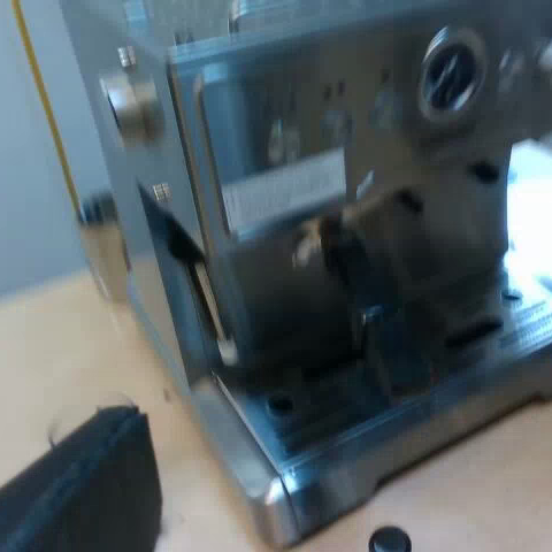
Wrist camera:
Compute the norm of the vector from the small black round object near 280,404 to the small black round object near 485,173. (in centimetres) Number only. 22.3
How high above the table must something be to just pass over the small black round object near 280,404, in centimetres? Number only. 5.6
